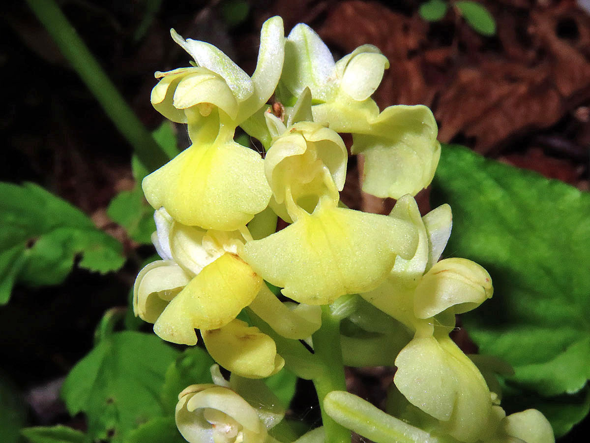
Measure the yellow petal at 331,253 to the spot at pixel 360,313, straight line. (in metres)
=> around 0.016 m
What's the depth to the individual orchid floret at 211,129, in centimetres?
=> around 8.2 cm
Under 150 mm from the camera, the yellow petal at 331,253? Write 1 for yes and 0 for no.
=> 1
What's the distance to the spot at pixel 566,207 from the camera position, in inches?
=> around 3.9 in
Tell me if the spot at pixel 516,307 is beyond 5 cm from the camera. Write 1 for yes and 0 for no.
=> 1
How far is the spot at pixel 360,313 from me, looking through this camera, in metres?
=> around 0.087 m
